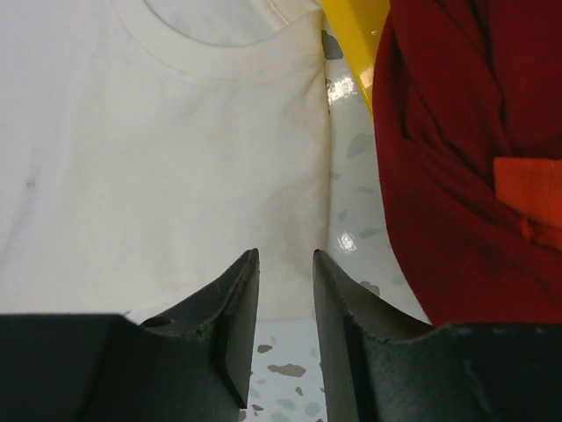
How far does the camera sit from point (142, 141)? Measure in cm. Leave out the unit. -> 26.1
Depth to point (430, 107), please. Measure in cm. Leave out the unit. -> 13.8
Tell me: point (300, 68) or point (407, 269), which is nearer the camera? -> point (407, 269)
